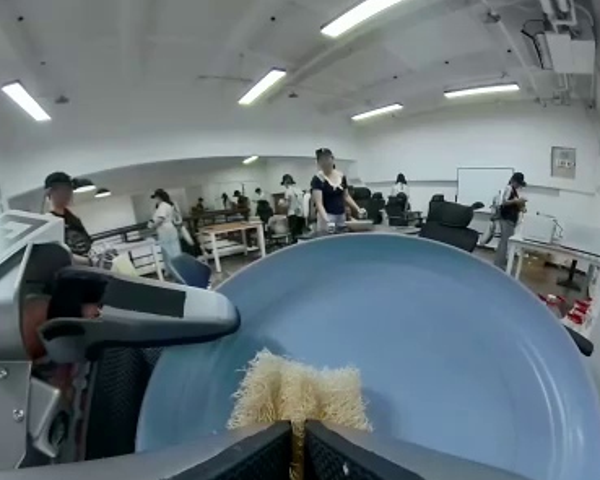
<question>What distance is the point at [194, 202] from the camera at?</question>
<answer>548.9 cm.</answer>
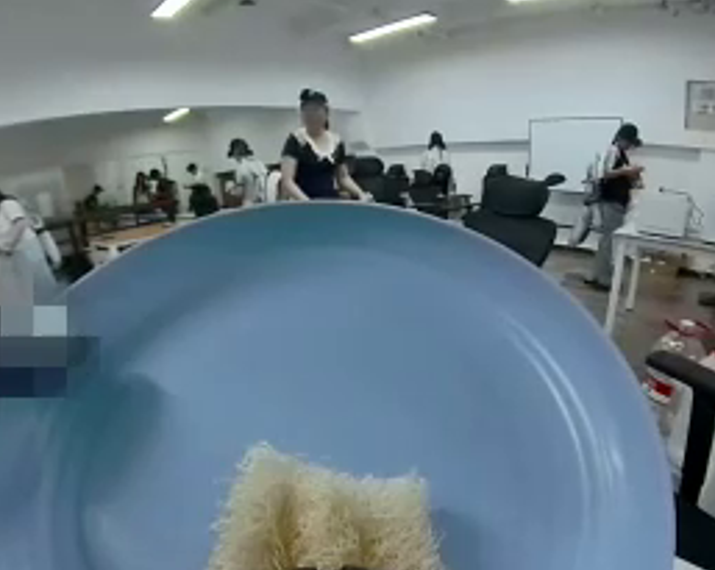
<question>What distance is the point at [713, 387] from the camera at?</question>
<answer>69.4 cm.</answer>
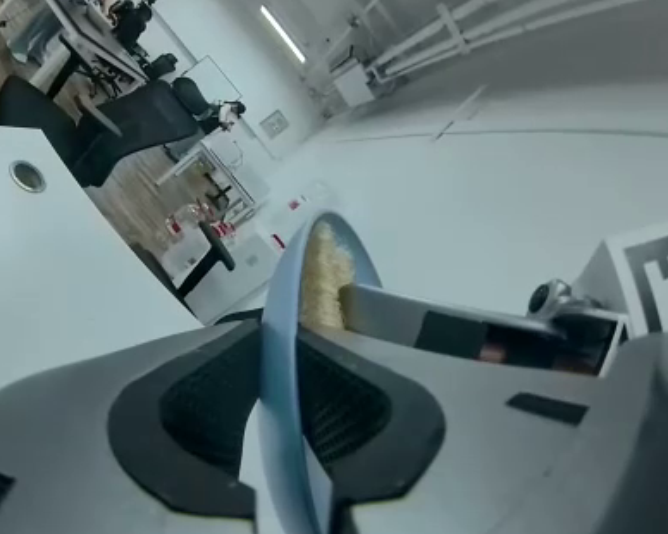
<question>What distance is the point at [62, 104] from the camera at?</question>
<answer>118.5 cm.</answer>
